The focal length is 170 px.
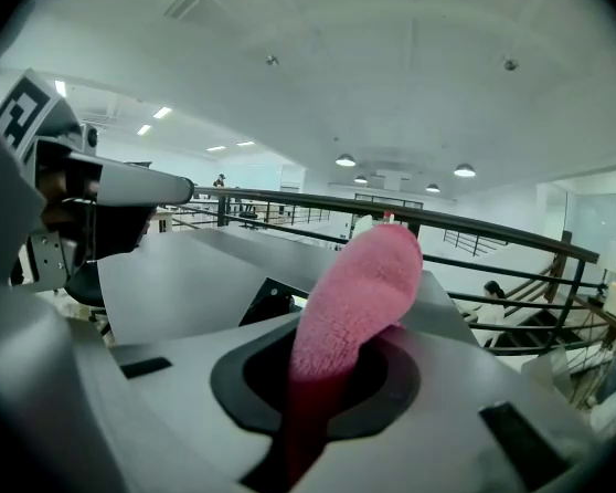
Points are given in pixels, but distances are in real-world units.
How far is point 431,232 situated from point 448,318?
8.33 metres

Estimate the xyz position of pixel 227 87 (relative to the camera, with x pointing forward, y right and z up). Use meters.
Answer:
(2.046, -1.483, 2.757)

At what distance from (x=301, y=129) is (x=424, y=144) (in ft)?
12.32

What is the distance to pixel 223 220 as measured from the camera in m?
1.40

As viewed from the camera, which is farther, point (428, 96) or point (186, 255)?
point (428, 96)

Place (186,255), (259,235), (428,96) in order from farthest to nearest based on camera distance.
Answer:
(428,96) > (259,235) > (186,255)

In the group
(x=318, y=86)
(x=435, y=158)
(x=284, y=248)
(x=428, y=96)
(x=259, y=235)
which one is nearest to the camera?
(x=284, y=248)

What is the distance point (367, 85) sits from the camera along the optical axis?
7.868ft

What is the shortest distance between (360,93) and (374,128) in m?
1.43

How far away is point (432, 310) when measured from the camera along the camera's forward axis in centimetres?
37.2

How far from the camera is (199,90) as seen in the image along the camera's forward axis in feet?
5.77

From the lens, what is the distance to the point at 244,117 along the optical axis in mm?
2687

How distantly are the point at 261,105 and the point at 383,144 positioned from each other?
13.045 feet

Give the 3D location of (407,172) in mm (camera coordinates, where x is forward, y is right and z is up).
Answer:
(5718, 4081, 2941)

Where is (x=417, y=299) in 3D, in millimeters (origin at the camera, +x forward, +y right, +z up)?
(433, 323, -163)

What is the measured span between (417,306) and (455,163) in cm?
667.8

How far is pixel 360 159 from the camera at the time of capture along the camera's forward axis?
614.4cm

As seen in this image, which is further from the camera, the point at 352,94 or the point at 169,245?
the point at 352,94

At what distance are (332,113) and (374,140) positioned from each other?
1777mm

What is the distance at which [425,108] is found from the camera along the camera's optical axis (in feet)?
8.11

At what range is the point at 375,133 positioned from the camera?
4097 millimetres

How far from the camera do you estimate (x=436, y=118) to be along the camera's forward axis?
8.601 feet

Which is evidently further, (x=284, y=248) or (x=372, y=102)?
(x=372, y=102)
